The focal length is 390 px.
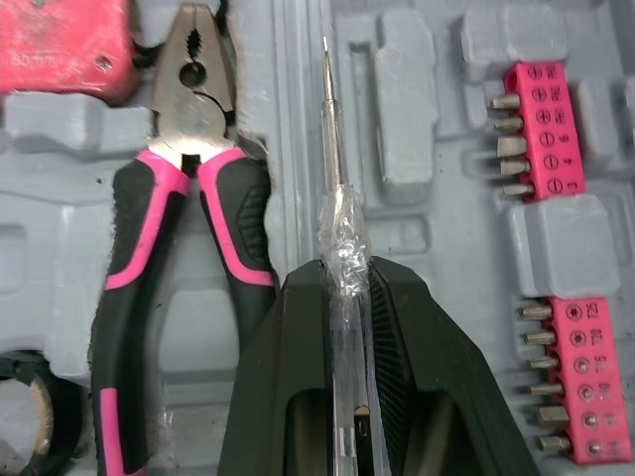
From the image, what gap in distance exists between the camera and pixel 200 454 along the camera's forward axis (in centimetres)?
11.8

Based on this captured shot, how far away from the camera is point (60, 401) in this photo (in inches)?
4.47

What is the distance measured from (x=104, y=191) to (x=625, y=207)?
0.175 meters

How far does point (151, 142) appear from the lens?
4.85 inches

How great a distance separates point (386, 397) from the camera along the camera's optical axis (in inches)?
2.87

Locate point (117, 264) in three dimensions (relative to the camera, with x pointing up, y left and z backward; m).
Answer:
(-0.007, 0.060, -0.116)

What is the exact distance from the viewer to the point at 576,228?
0.115 m

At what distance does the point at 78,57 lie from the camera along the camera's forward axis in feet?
0.414

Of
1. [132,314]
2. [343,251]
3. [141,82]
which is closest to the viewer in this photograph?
[343,251]

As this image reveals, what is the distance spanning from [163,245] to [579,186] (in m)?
0.131

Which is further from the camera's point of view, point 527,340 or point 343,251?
point 527,340

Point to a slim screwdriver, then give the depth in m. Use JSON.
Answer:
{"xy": [336, 228], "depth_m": 0.095}

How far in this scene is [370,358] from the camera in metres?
0.085

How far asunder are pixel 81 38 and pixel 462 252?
14.4 cm

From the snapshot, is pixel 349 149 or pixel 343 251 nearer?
pixel 343 251

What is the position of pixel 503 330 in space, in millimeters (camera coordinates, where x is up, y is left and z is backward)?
(-28, -59, -122)

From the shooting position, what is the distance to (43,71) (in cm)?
12.5
